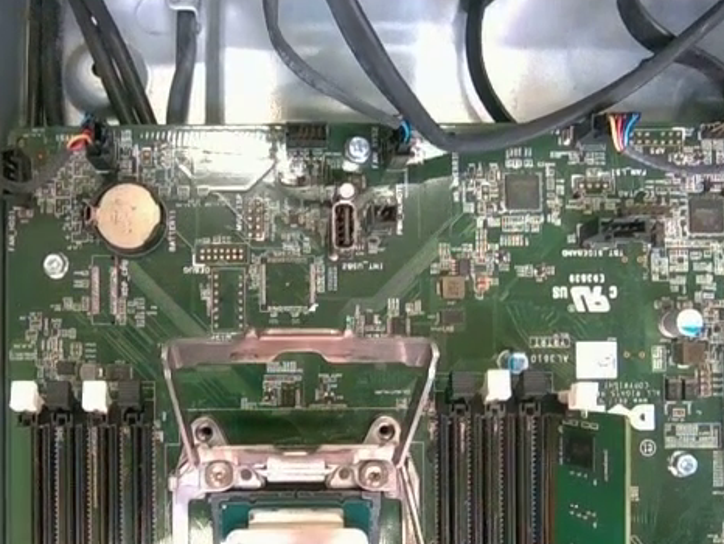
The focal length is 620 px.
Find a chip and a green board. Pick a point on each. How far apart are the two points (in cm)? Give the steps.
Chip: at (707, 207), depth ≈ 19.1 cm
Green board: at (473, 258), depth ≈ 19.2 cm
Difference across the image ≈ 7.6 cm
Depth difference = 19.2 − 19.1 = 0.1 cm
Total distance = √(difference across the image² + depth difference²) = √(7.6² + 0.1²) = 7.6 cm
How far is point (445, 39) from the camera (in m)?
0.206
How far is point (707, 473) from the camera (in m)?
0.190
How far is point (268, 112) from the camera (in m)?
0.207
